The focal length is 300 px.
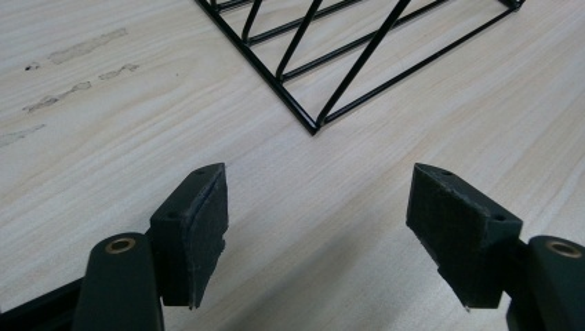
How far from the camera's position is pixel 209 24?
0.562 feet

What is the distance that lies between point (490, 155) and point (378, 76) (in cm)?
7.2

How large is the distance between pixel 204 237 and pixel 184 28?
138mm

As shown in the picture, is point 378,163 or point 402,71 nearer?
point 378,163

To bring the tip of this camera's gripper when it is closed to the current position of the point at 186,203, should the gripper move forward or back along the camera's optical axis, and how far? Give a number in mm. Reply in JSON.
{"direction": "back", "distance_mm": 43}

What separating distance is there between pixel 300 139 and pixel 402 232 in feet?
0.205

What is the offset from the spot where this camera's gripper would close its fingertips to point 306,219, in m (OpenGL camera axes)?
(-0.004, -0.016, -0.015)

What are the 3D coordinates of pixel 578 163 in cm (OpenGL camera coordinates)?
(15.3, 0.1, -15.9)

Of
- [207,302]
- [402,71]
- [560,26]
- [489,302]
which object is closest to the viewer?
[489,302]

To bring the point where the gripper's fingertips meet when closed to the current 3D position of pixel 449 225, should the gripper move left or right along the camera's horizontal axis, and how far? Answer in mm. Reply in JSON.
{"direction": "right", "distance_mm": 32}

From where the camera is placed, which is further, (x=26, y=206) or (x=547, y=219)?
(x=547, y=219)

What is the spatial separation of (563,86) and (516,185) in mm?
89

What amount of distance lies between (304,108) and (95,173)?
0.324 feet

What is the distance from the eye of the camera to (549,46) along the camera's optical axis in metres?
0.200

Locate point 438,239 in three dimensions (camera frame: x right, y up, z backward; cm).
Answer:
(4.1, -2.1, -8.5)

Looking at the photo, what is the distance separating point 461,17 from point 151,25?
199 millimetres

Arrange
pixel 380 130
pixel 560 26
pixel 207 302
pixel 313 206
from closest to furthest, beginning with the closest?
1. pixel 207 302
2. pixel 313 206
3. pixel 380 130
4. pixel 560 26

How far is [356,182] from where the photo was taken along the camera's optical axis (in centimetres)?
13.8

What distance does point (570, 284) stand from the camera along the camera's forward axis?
5.2cm

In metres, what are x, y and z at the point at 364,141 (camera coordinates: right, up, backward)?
(0.036, 0.012, -0.149)

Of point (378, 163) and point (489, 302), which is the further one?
point (378, 163)

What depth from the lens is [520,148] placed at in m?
0.159

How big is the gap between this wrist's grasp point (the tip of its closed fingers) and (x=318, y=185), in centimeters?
2.2

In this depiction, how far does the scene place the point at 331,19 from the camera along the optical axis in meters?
0.186

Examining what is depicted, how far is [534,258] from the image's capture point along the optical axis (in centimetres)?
6.0

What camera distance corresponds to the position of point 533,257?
60mm

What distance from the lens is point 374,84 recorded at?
166mm
